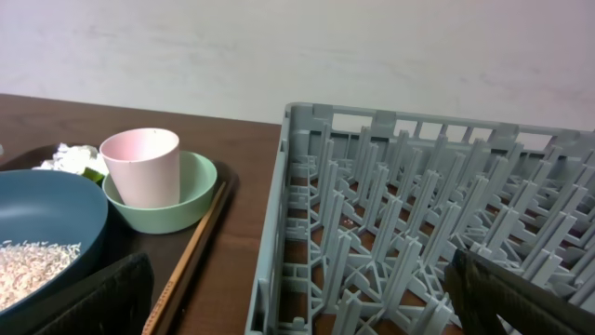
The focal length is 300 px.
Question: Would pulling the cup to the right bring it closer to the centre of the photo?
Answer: yes

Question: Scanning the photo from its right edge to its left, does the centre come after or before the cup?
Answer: before

